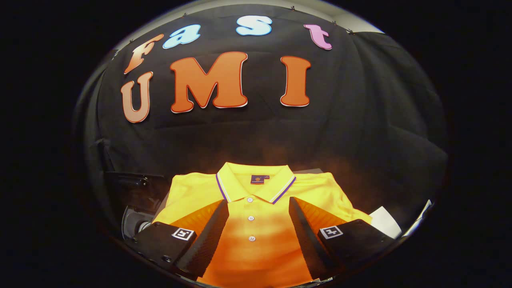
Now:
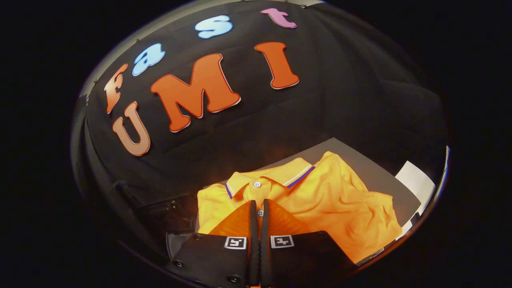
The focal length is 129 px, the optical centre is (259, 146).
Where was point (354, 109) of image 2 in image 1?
[349, 143]
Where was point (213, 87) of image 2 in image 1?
[226, 83]
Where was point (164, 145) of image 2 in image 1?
[159, 121]
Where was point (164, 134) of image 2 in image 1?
[164, 111]
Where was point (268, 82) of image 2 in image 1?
[279, 96]
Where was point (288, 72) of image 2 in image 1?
[301, 92]
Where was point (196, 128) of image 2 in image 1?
[195, 116]
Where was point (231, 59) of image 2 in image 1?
[254, 63]
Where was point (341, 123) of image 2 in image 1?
[331, 153]
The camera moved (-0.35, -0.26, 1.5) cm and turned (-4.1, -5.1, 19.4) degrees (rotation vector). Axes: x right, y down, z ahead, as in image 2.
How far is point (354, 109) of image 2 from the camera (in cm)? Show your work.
Match in image 1: (349, 143)
Lens distortion: too large to triangulate
Depth ≈ 69.0 cm
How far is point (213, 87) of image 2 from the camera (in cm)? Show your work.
Match in image 1: (226, 83)
Lens distortion: too large to triangulate
Depth ≈ 47.5 cm
